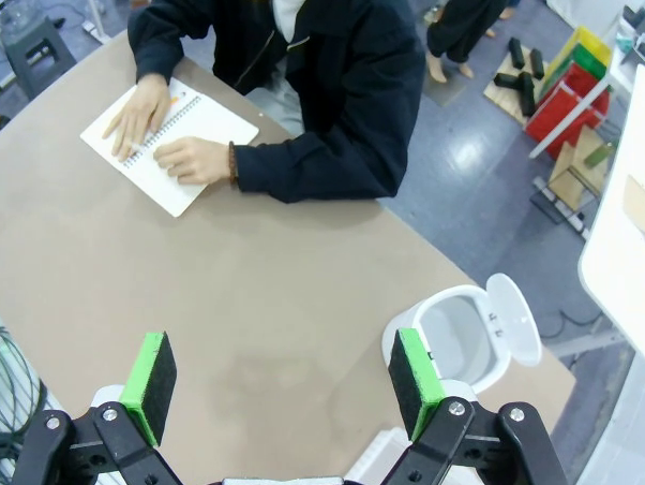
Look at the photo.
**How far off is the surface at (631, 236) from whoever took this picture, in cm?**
73.0 centimetres

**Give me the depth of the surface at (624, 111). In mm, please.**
2254 millimetres

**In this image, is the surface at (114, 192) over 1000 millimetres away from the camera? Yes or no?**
no

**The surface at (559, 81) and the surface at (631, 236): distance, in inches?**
51.8 inches

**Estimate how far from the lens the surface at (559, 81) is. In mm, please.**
1638 millimetres

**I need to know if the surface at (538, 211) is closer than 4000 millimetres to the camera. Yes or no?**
yes

